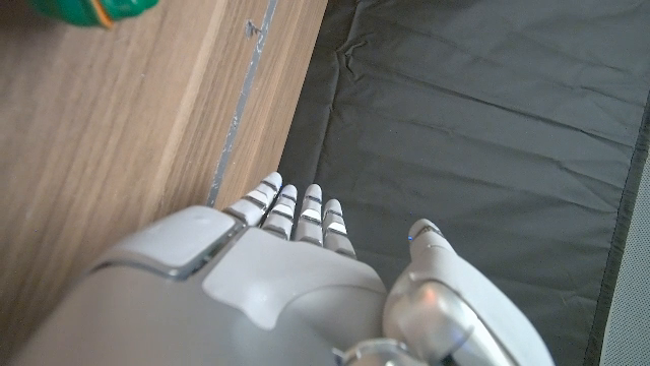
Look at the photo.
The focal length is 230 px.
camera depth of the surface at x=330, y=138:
49.7cm.
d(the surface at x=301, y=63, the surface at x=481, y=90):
41.0cm.
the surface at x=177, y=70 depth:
13.9cm.
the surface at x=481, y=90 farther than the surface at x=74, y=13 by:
45.7cm.
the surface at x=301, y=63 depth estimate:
44.3cm.
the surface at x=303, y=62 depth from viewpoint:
45.6cm.
